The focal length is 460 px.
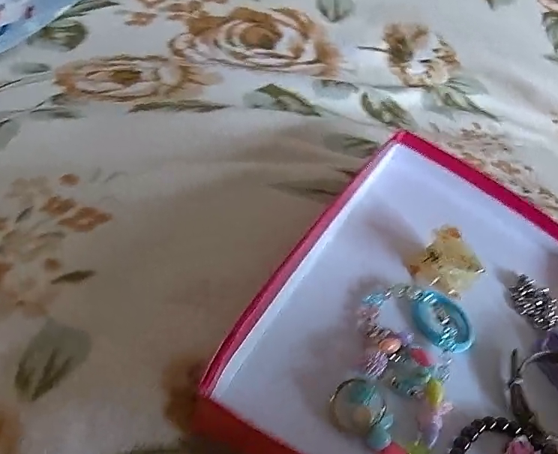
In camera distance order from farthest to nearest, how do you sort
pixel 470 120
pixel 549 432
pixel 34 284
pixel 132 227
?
1. pixel 470 120
2. pixel 132 227
3. pixel 34 284
4. pixel 549 432

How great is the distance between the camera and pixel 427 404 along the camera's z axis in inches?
7.48

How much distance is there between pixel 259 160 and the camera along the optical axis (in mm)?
347

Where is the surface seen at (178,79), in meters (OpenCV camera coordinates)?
(-0.102, -0.152, 0.446)

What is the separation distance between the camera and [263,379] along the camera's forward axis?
187mm

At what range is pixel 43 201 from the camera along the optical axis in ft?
0.915

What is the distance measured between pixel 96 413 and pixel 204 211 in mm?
146

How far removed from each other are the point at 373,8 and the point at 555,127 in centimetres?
28.6

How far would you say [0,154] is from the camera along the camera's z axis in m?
0.315

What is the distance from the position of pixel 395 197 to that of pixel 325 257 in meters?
0.099

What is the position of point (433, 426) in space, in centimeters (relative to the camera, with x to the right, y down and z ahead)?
(6.8, 8.6, 18.1)

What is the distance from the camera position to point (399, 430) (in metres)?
0.179

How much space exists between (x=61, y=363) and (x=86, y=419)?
0.109 feet

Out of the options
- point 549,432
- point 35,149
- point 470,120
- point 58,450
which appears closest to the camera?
point 58,450

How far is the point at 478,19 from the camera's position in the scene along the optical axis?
507mm

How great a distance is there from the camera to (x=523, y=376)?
8.82 inches

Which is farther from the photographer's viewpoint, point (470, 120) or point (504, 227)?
point (470, 120)

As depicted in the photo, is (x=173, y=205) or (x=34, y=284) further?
(x=173, y=205)

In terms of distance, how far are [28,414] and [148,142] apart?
0.225 m

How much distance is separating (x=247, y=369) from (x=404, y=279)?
4.61 inches

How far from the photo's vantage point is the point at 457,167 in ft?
1.168

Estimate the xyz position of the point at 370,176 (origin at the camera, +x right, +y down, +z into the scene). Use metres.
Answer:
(0.064, -0.037, 0.327)

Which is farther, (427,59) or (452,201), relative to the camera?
(427,59)
